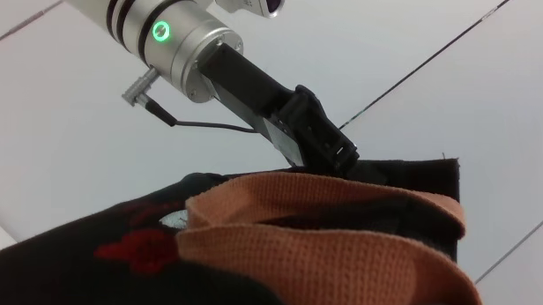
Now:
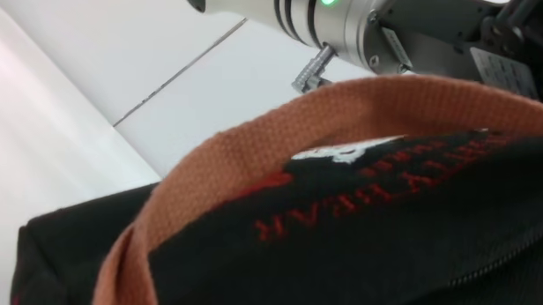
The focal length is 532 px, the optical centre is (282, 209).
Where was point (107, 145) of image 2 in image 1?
out of view
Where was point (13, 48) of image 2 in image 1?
out of view
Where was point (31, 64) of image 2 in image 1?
out of view
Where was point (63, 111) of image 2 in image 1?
out of view
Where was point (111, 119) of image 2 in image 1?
out of view
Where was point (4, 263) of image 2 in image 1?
out of view
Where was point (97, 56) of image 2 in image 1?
out of view
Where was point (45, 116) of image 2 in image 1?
out of view
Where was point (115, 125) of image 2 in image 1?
out of view
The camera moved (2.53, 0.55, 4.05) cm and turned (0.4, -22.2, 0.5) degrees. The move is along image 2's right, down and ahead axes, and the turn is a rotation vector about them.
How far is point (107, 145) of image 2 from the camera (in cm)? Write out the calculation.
Same point in image 1: out of view, so can't triangulate
Depth by eye: about 63.3 cm
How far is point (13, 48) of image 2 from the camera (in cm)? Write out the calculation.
Same point in image 1: out of view, so can't triangulate
Depth by eye: about 57.0 cm
